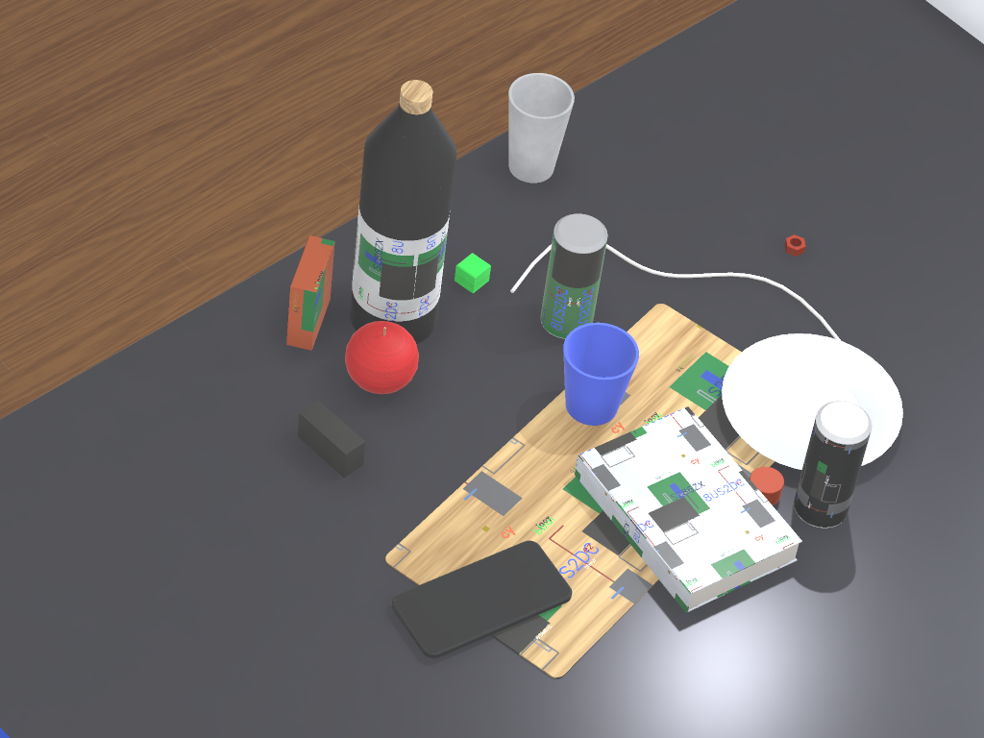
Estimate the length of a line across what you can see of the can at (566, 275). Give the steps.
Real span ≈ 5.1 cm
Edge pixels: (547, 272), (599, 280)
Span in the image = √((599 − 547)² + (280 − 272)²) = 53 px
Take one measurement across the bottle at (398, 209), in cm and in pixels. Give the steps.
Real span ≈ 8.5 cm
Edge pixels: (359, 205), (448, 215)
Span in the image = √((448 − 359)² + (215 − 205)²) = 90 px
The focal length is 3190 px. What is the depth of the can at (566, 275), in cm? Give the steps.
Depth = focal length × real span ÷ span in the image = 3190 × 5.1 ÷ 53 = 307.0 cm
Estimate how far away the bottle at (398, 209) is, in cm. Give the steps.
Depth = focal length × real span ÷ span in the image = 3190 × 8.5 ÷ 90 = 301.3 cm
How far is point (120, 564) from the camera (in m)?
2.96
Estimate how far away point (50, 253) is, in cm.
402.3
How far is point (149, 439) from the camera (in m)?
3.06
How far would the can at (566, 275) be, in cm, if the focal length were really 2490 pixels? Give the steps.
Depth = focal length × real span ÷ span in the image = 2490 × 5.1 ÷ 53 = 239.6 cm
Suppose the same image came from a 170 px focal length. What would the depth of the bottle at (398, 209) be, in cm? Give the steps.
Depth = focal length × real span ÷ span in the image = 170 × 8.5 ÷ 90 = 16.1 cm
